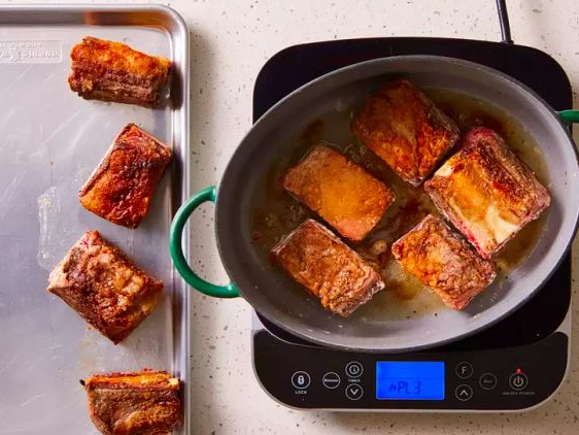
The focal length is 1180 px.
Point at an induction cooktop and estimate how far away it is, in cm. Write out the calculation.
Position in the image: (453, 366)
Edges: (416, 38), (429, 409)
Span in pixels = sqrt((429 - 416)^2 + (409 - 38)^2) = 371 px
True span: about 34.2 cm
Distance from the camera = focal length * true span / span in pixels = 1180 * 34.2 / 371 = 108.8 cm
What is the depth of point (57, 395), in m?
1.13
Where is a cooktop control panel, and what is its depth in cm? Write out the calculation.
Position in the image: (411, 375)
Edges: (257, 375), (563, 378)
Span in pixels = sqrt((563 - 257)^2 + (378 - 375)^2) = 306 px
True span: about 28.3 cm
Distance from the camera = focal length * true span / span in pixels = 1180 * 28.3 / 306 = 109.1 cm
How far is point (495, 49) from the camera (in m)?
1.06
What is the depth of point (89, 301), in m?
1.10
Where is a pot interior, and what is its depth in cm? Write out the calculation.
Position in the image: (331, 128)
Edges: (219, 233), (578, 171)
Span in pixels = sqrt((578 - 219)^2 + (233 - 171)^2) = 364 px
True span: about 32.8 cm
Distance from the camera = focal length * true span / span in pixels = 1180 * 32.8 / 364 = 106.3 cm
